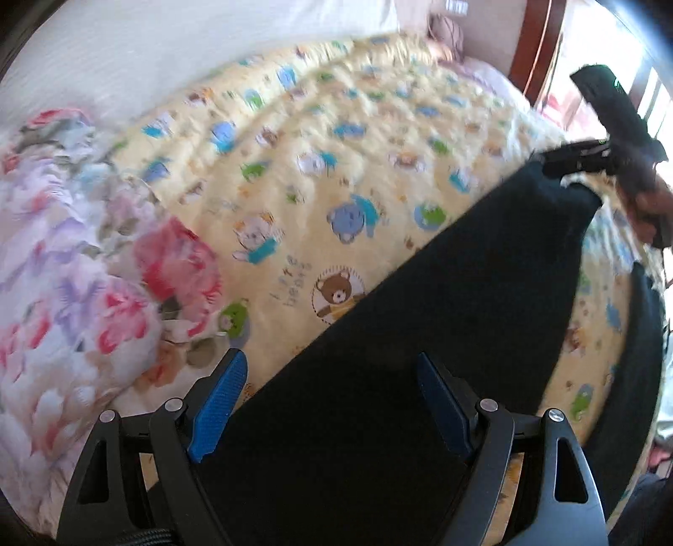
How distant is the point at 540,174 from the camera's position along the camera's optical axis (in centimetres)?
16.2

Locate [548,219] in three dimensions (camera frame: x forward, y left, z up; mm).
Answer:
(143, -168, 48)

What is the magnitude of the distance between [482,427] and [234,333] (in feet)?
0.43

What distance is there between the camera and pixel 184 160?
0.610 feet

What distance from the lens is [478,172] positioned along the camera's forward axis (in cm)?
18.6

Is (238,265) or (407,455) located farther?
(238,265)

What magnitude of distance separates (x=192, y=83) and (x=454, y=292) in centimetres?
33.4

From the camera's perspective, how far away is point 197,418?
0.212 ft

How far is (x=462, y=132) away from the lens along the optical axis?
21.4 cm

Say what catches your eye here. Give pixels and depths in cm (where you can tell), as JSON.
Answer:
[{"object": "yellow bear-print quilt", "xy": [336, 159], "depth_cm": 18.6}, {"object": "floral pillow", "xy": [75, 269]}]

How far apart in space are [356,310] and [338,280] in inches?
0.95

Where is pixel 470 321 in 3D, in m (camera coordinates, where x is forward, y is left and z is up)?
(0.126, -0.076, -0.021)

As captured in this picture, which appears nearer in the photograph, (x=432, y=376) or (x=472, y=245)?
(x=432, y=376)

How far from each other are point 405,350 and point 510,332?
0.07m

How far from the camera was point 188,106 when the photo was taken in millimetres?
187

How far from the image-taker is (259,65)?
22.5 centimetres

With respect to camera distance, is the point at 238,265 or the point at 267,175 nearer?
the point at 238,265

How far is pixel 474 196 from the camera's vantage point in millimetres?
174
